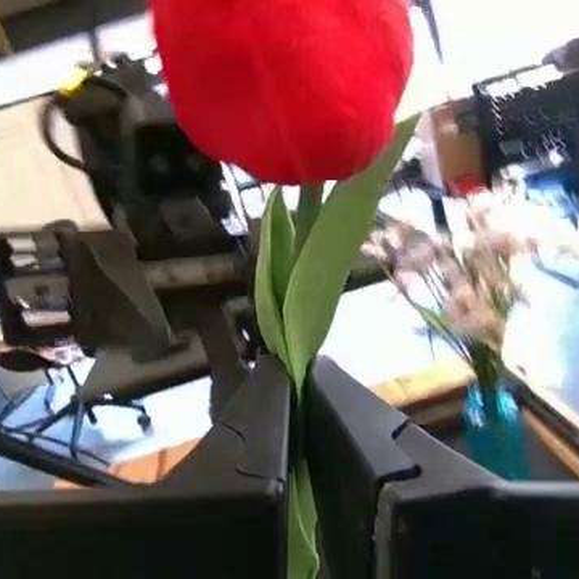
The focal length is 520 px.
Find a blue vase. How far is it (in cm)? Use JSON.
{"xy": [492, 420], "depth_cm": 53.0}
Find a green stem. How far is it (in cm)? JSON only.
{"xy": [306, 219], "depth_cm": 10.3}
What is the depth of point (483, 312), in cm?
43.1
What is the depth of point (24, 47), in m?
3.085
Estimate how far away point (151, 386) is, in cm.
102.9
